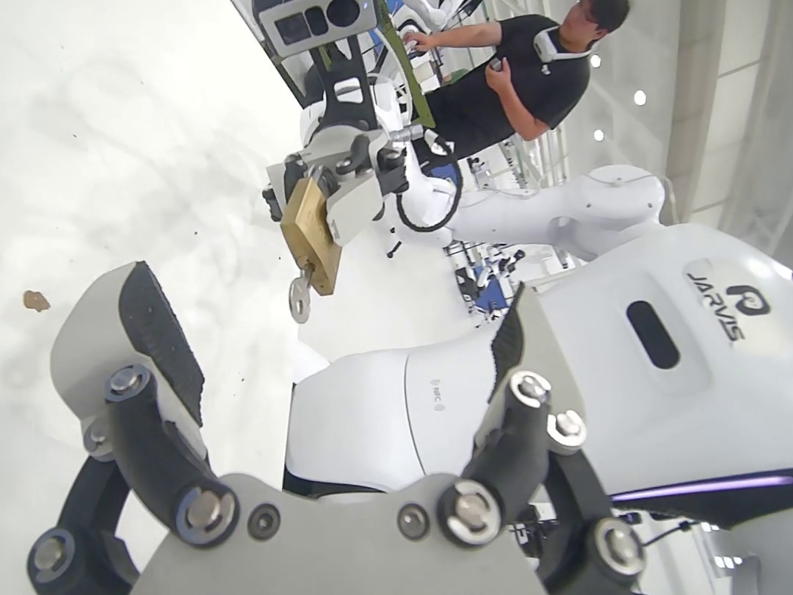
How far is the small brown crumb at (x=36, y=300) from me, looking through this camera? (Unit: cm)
19.3
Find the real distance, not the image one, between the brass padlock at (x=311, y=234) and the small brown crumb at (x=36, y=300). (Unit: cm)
17.4
